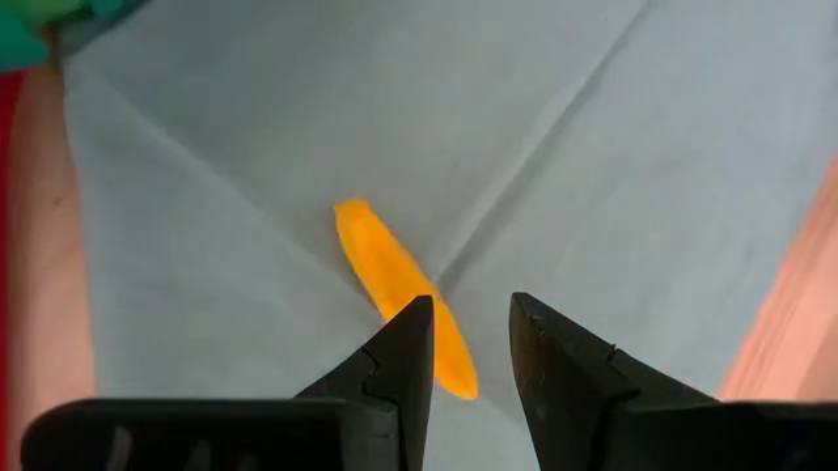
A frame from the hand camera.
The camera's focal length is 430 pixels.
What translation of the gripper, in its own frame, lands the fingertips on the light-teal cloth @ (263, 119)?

left by 2 inches; up by 2 inches; forward by 1 inch

